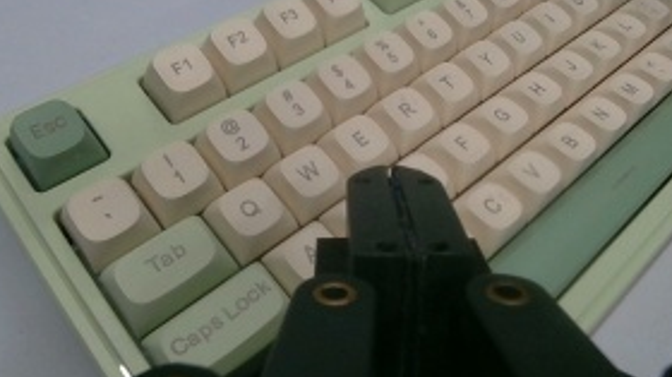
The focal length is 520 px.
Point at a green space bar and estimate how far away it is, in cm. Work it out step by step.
Pixel: (555, 248)
Edges: (590, 167), (634, 214)
Size in the image = √((634 − 590)² + (214 − 167)²) = 64 px
True size ≈ 1.8 cm
Distance = focal length × true size ÷ size in the image = 520 × 1.8 ÷ 64 = 14.6 cm
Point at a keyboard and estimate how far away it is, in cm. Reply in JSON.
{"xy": [529, 58], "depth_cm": 17.8}
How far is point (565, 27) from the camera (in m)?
0.187
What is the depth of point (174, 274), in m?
0.118
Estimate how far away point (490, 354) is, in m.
0.062
